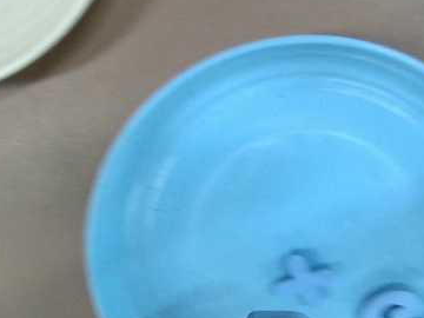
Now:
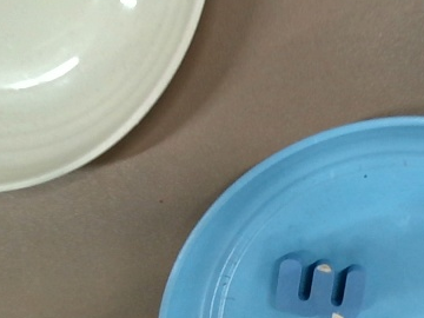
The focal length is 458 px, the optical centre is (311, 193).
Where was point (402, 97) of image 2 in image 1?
[314, 24]
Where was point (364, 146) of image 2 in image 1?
[277, 66]
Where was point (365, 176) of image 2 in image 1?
[280, 95]
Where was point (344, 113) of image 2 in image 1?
[262, 38]
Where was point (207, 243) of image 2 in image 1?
[133, 153]
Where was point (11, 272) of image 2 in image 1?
out of view
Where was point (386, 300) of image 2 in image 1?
[300, 211]
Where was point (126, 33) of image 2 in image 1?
out of view
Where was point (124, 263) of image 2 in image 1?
[55, 177]
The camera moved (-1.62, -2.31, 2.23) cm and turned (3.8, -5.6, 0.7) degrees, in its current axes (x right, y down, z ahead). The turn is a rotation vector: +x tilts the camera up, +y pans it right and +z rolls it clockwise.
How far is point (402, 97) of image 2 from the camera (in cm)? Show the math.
Same point in image 1: (314, 24)
Lens distortion: small
Without the rotation = (314, 24) rotated by (-3.8, 5.6, -0.7) degrees = (357, 57)
Shift in x = 357 - 402 = -45 px
Pixels from centre = 357 - 311 = 46 px
Depth = (focal length * move right - pixels from centre * move ahead) / shift = (458 * (-1.62) - 46 * 2.23) / (-45) = (-741.96 - 102.58) / (-45) = -844.54 / (-45) = 18.8 cm
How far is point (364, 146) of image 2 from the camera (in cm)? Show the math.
Same point in image 1: (277, 66)
Lens distortion: small
Without the rotation = (277, 66) rotated by (-3.8, 5.6, -0.7) degrees = (321, 99)
Shift in y = 99 - 146 = -47 px
Pixels from centre = 99 - 193 = -94 px
Depth = (focal length * move down - pixels from centre * move ahead) / shift = (458 * (-2.31) - (-94) * 2.23) / (-47) = (-1057.98 - (-209.62)) / (-47) = -848.36 / (-47) = 18.1 cm
